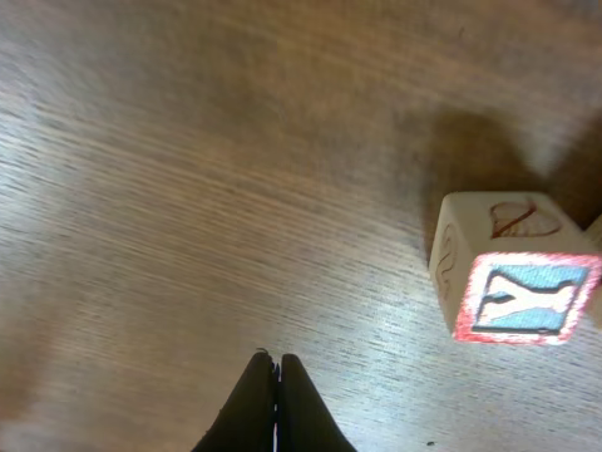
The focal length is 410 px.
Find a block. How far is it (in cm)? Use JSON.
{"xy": [518, 265], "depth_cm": 9.8}
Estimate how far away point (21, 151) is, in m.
0.13
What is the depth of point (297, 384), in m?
0.07
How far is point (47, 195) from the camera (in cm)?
13.6
